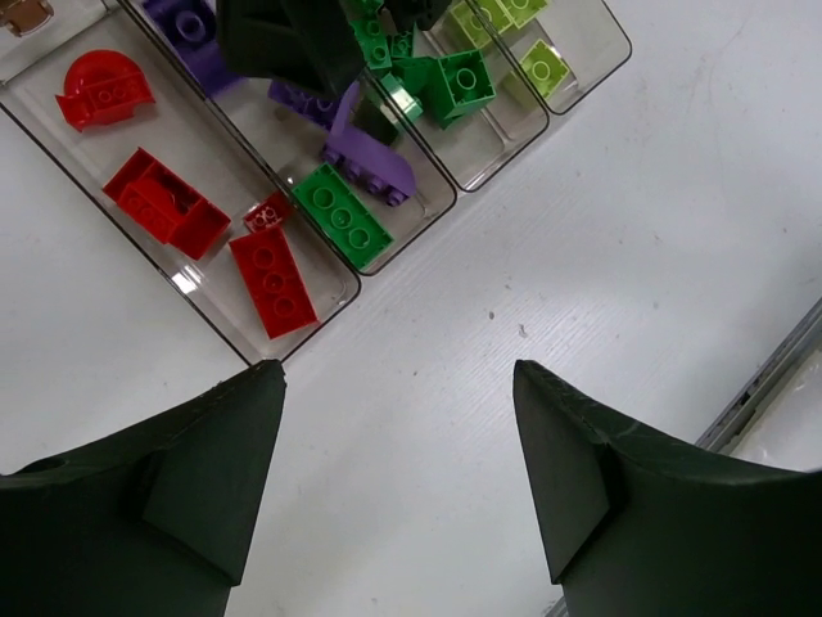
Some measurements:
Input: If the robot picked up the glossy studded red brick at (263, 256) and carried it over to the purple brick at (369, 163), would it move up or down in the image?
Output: up
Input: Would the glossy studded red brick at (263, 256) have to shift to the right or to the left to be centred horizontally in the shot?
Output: right
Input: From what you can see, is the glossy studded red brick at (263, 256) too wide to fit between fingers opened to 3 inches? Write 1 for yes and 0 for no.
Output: 0
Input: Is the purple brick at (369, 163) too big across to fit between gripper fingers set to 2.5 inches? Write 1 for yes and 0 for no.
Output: 0
